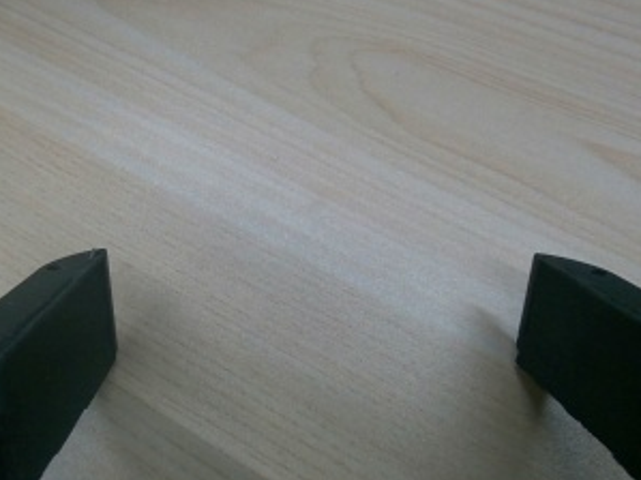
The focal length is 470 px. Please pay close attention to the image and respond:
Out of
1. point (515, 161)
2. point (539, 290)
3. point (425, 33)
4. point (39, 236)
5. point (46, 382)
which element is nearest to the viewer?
point (46, 382)

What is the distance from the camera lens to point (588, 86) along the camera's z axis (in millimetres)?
146

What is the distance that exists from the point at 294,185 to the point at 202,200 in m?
0.024

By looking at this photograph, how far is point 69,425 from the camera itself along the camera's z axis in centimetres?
6.9

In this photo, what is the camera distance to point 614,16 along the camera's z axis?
0.536ft

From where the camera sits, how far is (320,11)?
15.4 centimetres

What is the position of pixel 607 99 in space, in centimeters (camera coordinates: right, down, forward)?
(8.4, -4.1, 14.4)

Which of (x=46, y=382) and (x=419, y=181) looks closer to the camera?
(x=46, y=382)

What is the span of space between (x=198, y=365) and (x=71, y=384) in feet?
0.102

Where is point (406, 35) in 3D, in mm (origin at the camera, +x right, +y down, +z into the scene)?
(27, -65, 151)

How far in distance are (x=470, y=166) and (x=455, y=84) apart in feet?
0.098

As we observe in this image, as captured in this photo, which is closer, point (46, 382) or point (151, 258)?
point (46, 382)

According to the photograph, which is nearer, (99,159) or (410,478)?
(410,478)

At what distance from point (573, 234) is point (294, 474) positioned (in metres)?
0.088

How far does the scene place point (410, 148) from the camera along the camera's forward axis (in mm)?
129

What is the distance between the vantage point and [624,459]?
69 millimetres

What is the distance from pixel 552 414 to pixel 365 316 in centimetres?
4.2

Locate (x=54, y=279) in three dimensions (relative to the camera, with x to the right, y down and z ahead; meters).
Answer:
(-0.042, 0.006, 0.070)

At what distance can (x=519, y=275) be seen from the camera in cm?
11.5

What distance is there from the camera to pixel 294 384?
9.7 centimetres

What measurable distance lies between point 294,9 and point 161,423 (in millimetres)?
131

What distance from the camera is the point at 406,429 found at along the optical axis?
0.314 ft

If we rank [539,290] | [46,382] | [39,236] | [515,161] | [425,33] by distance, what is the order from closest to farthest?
1. [46,382]
2. [539,290]
3. [39,236]
4. [515,161]
5. [425,33]
